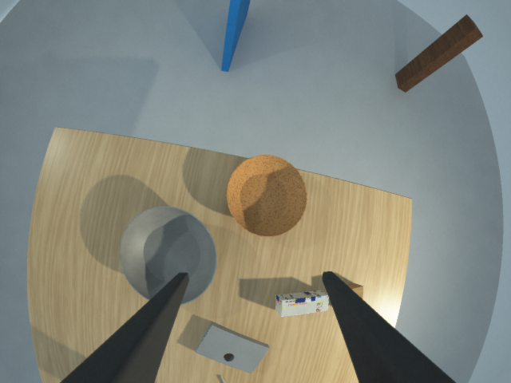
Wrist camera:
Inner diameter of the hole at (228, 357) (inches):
0.7
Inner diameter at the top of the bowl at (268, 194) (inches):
4.7
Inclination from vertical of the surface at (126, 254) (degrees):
25
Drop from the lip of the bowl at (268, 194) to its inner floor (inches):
1.2
